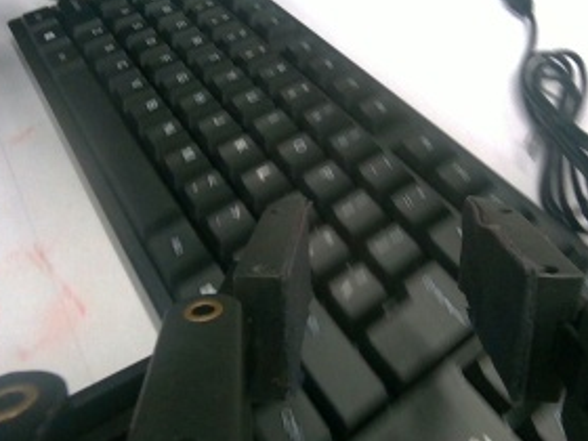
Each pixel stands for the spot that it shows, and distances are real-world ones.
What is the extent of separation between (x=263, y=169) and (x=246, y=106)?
39mm

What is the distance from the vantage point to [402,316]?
13.5 centimetres

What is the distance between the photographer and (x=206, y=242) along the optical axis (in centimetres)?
16.6

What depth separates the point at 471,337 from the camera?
0.429ft

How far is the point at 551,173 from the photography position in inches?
7.28

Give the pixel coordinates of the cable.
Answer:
(557,106)

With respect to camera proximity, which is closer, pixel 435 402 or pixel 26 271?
pixel 435 402

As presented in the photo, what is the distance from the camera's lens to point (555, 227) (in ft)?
0.48

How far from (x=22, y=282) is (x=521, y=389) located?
0.18 metres

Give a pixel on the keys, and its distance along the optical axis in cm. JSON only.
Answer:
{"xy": [162, 85], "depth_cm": 21.6}

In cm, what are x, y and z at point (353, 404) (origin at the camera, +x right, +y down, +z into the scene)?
(1.6, 5.0, 12.3)

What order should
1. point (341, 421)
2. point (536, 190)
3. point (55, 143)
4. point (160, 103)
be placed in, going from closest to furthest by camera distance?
point (341, 421) → point (536, 190) → point (160, 103) → point (55, 143)

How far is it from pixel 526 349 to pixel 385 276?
0.239 ft

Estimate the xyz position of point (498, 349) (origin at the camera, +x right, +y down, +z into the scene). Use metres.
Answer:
(0.038, 0.024, 0.080)

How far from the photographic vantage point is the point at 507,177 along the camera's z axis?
0.19 metres

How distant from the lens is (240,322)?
70 millimetres

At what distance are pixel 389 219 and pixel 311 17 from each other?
172 millimetres

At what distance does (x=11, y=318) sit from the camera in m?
0.17

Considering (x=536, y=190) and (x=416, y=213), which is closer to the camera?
(x=416, y=213)
